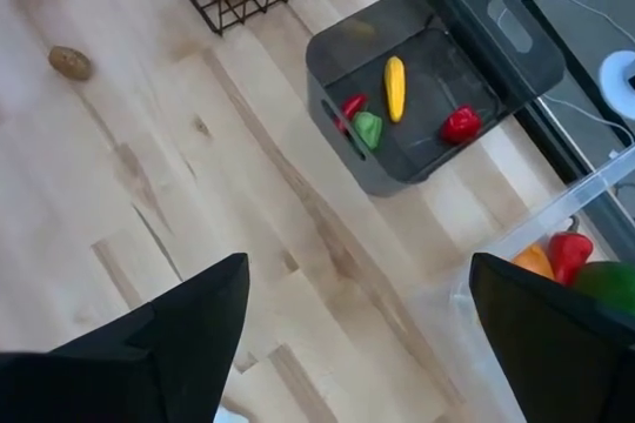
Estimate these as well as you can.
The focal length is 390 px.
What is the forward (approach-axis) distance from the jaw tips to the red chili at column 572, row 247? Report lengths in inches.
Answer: approximately 8.3 in
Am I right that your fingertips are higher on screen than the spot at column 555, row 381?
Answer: yes
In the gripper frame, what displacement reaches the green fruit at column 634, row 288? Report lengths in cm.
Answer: 20.3 cm to the right / 9.2 cm down / 13.8 cm forward
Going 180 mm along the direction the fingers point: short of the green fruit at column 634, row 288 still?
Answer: no
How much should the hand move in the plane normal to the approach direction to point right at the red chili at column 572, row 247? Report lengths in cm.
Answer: 20.1 cm to the right / 9.5 cm down
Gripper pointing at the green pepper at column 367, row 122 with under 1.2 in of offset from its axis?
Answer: yes
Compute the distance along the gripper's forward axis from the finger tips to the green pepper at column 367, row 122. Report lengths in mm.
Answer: approximately 245 mm
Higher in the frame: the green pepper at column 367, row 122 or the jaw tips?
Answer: the green pepper at column 367, row 122
